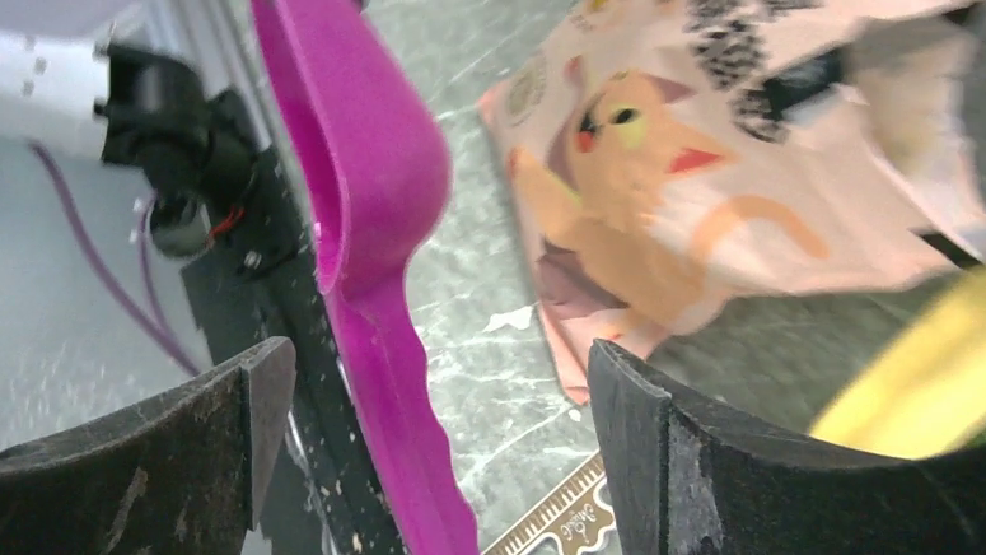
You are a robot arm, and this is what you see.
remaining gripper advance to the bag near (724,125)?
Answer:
14.3 centimeters
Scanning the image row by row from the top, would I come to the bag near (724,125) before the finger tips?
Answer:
yes
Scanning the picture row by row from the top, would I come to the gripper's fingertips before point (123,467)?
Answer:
yes
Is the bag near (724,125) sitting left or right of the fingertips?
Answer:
right
